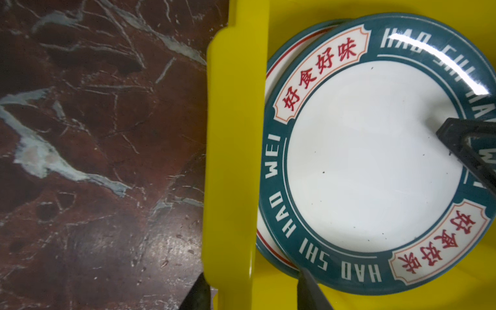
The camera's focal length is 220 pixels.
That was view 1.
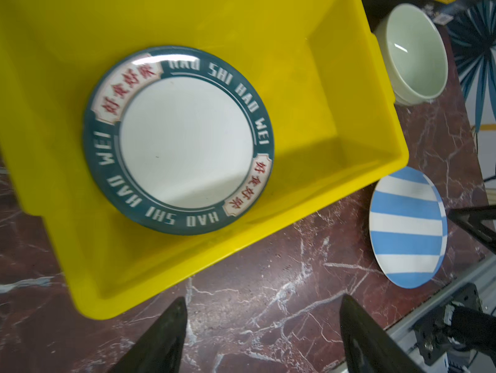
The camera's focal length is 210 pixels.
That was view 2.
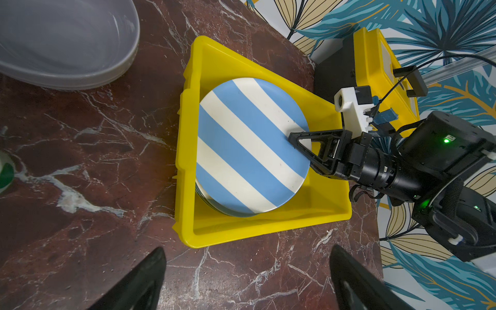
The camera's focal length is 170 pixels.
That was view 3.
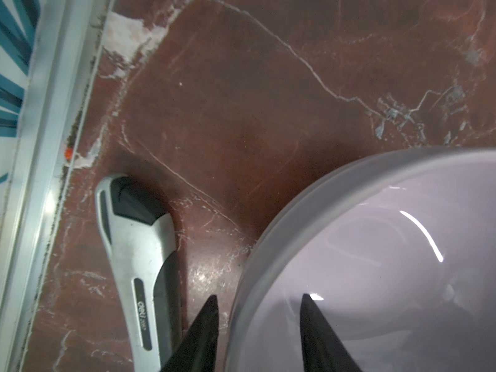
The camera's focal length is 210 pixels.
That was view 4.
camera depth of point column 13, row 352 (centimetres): 16
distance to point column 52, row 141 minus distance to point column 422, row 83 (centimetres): 3
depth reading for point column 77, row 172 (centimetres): 12
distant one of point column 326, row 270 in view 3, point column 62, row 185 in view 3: point column 326, row 270 in view 3
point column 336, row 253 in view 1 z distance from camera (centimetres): 17
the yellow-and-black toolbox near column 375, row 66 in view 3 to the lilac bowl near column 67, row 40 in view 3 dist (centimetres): 57
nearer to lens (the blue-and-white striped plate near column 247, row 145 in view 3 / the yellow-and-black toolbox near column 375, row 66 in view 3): blue-and-white striped plate
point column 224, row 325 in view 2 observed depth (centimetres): 27
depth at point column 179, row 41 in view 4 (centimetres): 11
